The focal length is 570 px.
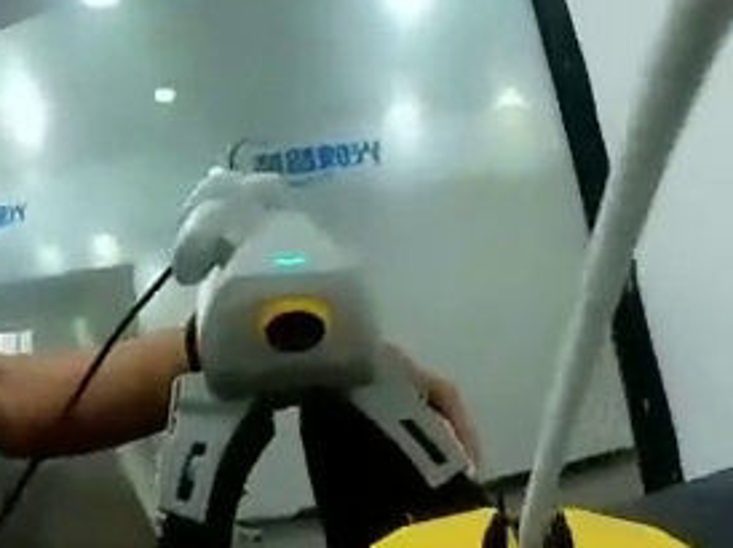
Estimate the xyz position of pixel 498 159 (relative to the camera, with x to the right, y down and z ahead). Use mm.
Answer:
(205, -182, 859)

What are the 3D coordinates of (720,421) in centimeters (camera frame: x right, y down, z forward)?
(41.8, 18.9, 57.1)

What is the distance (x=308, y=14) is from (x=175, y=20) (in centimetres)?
26.7

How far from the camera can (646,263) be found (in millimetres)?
720

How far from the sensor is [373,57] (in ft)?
2.984

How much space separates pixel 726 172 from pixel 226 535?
0.563 m

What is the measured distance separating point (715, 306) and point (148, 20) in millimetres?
1069

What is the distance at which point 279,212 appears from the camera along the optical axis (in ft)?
0.750

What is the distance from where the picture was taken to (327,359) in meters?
0.218

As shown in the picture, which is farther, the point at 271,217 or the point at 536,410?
the point at 536,410

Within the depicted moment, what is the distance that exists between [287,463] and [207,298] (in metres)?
0.650

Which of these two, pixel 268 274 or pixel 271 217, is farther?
pixel 271 217

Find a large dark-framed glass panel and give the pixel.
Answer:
[325,116]

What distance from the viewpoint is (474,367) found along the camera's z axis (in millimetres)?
800

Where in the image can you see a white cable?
[702, 62]

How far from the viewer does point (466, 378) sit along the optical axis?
79.8 cm

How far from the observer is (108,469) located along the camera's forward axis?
80.5cm

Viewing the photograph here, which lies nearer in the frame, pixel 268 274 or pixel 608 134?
pixel 268 274

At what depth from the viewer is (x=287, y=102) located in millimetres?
900
